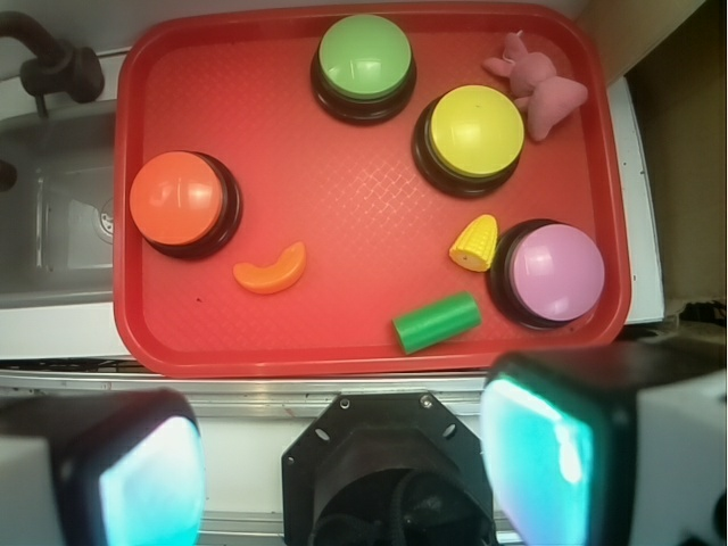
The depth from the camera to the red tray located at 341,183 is 30.2 cm.
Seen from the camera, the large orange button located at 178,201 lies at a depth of 26.9 cm.
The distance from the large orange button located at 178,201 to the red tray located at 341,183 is 12.5 cm.
